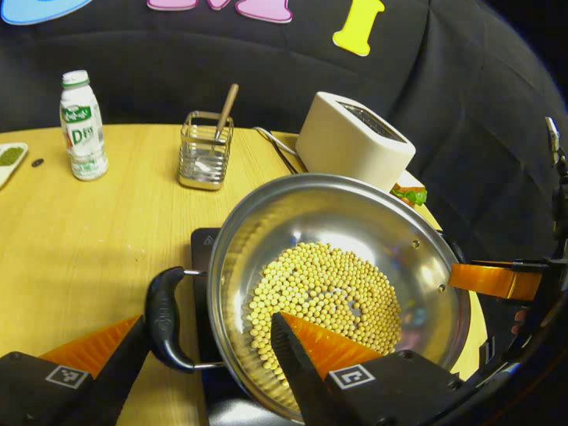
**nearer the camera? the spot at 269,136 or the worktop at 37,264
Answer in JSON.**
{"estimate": "worktop at 37,264"}

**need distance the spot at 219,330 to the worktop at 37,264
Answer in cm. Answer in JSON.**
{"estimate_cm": 26.8}

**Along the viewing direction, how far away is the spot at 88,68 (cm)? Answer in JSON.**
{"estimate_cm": 35.6}

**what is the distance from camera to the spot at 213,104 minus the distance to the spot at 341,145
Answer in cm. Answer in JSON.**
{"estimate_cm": 19.3}

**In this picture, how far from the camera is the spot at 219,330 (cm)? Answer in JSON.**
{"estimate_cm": 11.7}

